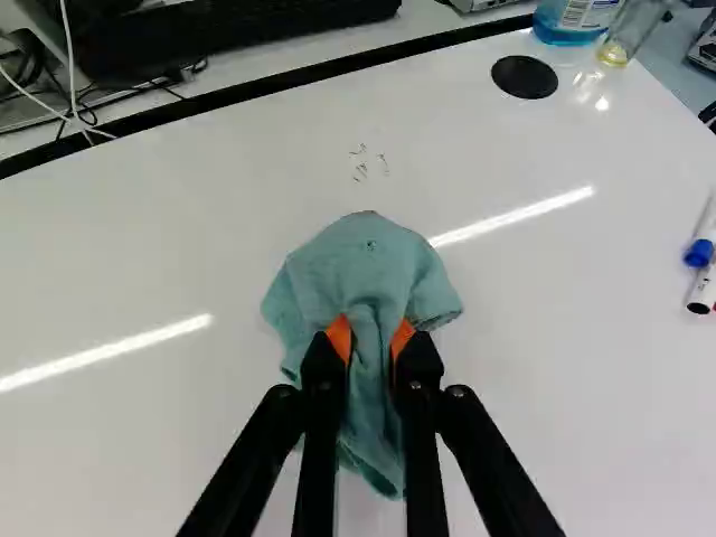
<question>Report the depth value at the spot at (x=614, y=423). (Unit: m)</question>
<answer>0.213m</answer>
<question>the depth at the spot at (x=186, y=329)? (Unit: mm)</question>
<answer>242mm</answer>
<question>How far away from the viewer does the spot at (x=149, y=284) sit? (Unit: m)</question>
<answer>0.257m</answer>
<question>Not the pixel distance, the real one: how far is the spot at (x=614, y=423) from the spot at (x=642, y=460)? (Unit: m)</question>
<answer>0.032m</answer>
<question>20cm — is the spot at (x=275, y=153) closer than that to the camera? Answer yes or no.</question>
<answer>no</answer>
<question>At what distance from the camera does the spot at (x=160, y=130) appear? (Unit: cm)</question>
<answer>32.9cm</answer>
